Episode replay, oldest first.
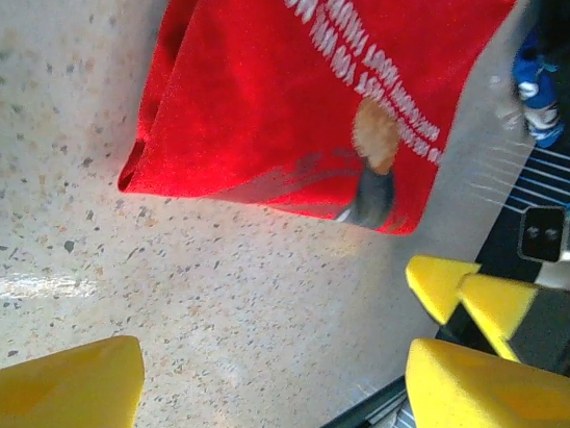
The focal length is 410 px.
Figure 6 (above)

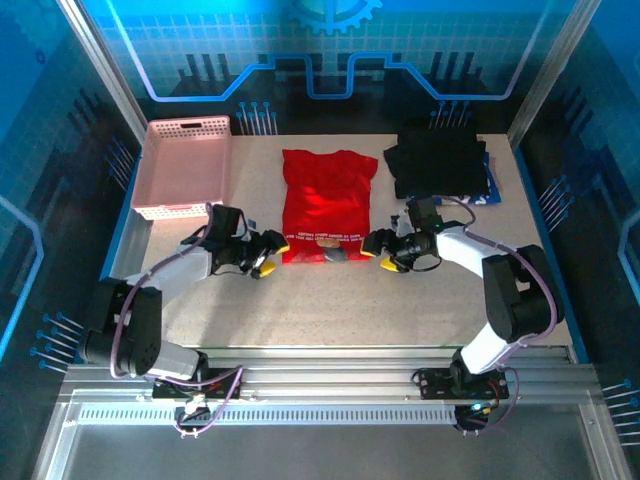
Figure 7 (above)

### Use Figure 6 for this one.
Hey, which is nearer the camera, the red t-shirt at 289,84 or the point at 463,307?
The red t-shirt at 289,84.

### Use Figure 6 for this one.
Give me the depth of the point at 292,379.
About 318 millimetres.

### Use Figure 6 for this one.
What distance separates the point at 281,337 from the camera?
About 272 millimetres.

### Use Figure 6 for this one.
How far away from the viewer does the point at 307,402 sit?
About 365 millimetres.

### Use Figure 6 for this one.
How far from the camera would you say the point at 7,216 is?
About 110 millimetres.

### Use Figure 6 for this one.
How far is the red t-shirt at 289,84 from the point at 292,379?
About 249 millimetres.

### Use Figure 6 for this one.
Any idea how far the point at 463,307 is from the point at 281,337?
About 154 millimetres.

